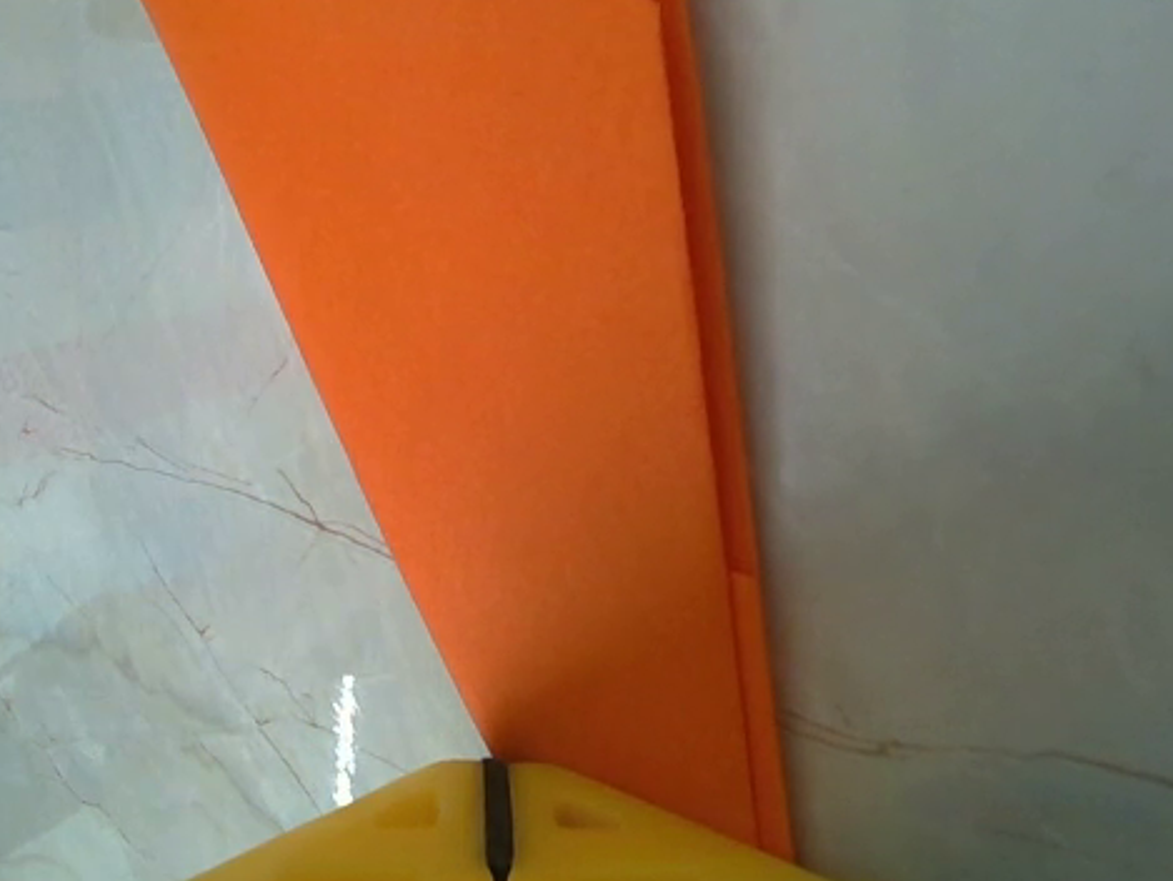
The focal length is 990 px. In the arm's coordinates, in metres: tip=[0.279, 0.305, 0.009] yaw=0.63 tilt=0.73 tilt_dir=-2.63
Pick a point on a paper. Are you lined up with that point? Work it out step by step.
Paper: at (476, 269)
Going straight down, the gripper lands at: (521, 803)
Gap right in the image ≈ -0.001 m
Gap up in the image ≈ 0.053 m
Image right, in the arm's axes = (cos(yaw), sin(yaw)) = (cos(0.63), sin(0.63)) = (0.808, 0.589)
Image up, in the arm's axes = (-sin(yaw), cos(yaw)) = (-0.589, 0.808)
Move = gap right · image right + gap up · image up = -0.001 · (0.808, 0.589) + 0.053 · (-0.589, 0.808) = (-0.032, 0.042) m
New position = tip + move = (0.279, 0.305) + (-0.032, 0.042) = (0.247, 0.347) m
Length of the move = √((-0.032)² + 0.042²) = 0.053 m
Lined up (within 0.02 m)? 0.053 ≥ 0.02, so no
